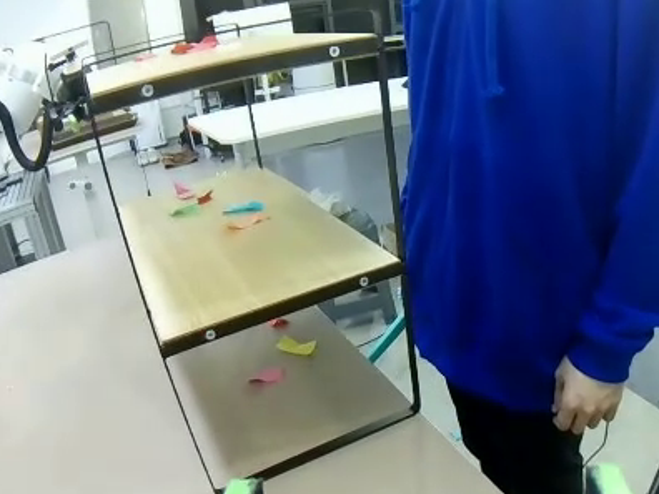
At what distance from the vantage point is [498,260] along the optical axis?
25.88 inches

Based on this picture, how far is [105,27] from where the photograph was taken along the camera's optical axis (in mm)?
5671

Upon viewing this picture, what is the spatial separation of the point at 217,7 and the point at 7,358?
22.604 feet

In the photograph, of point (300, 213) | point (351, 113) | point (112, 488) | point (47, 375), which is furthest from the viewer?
point (351, 113)

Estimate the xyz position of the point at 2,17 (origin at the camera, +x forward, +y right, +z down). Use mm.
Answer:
(5052, -3262, -2323)

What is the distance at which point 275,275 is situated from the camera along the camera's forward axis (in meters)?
0.499

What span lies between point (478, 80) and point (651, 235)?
0.239 m

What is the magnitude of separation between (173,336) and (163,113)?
5.887m

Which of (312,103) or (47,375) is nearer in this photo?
(47,375)

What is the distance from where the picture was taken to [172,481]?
515 mm

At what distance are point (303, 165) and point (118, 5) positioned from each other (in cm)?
319.5

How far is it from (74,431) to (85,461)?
0.062 meters

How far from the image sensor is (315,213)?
0.623 m

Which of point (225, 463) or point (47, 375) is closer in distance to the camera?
point (225, 463)

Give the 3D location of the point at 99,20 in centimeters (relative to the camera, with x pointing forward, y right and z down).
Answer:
(564.0, -241.4, -236.8)

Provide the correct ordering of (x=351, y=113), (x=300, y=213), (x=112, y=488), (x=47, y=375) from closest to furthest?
(x=112, y=488) → (x=300, y=213) → (x=47, y=375) → (x=351, y=113)

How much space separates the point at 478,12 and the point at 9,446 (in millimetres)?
691

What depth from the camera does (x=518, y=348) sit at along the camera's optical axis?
68.8 centimetres

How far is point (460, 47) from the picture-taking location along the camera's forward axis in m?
0.628

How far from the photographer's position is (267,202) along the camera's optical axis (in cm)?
68.2

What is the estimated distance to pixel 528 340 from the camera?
677 millimetres

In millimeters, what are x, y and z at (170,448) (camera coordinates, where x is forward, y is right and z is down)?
(557, -161, 194)

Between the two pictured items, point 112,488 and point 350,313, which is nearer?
point 112,488
